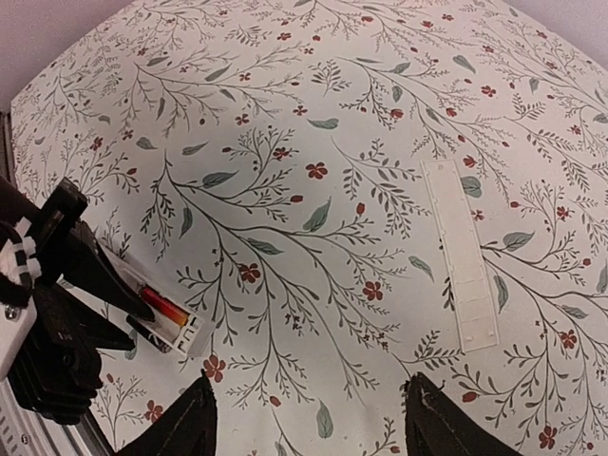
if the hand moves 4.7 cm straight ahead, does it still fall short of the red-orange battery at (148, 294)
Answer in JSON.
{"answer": true}

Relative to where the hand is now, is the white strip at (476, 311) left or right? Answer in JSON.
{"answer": "right"}

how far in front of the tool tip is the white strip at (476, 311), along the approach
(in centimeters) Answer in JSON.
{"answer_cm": 9.1}

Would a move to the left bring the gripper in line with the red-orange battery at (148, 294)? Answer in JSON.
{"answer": true}

